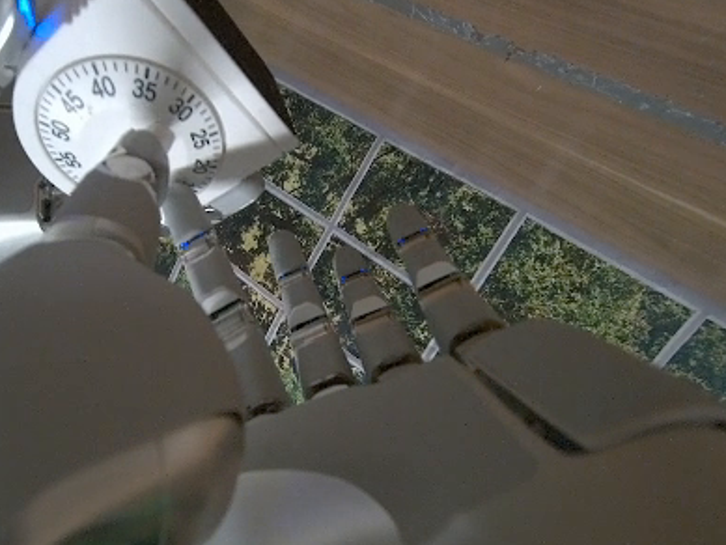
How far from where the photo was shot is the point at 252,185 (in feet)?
0.58

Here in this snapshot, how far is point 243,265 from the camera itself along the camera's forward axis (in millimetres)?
633

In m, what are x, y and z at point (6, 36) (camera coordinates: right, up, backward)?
(-0.105, 0.065, -0.108)

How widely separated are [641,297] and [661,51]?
35.4cm

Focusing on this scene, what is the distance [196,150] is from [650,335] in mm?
539

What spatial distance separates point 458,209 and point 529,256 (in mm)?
97

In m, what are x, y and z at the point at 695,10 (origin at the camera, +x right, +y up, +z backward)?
(0.134, 0.100, -0.210)

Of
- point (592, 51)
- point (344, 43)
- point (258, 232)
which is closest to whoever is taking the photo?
point (592, 51)

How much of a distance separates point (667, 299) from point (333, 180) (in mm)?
405

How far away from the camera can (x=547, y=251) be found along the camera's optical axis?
1.798 feet

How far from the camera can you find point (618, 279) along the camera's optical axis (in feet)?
1.75

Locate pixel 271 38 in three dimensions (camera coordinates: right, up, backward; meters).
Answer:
(-0.118, 0.269, -0.520)

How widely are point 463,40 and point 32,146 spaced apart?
0.28 meters

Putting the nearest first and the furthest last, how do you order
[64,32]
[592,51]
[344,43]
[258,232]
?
[64,32], [592,51], [344,43], [258,232]

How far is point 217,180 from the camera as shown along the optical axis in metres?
0.16

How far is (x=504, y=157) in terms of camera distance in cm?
46.2

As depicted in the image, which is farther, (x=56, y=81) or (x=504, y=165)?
(x=504, y=165)

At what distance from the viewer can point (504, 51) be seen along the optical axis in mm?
301

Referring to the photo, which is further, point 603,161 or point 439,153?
point 439,153

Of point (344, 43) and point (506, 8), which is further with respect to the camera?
point (344, 43)

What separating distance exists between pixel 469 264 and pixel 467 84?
0.24 m

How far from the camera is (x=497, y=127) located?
1.347 feet

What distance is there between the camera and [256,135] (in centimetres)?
15.5
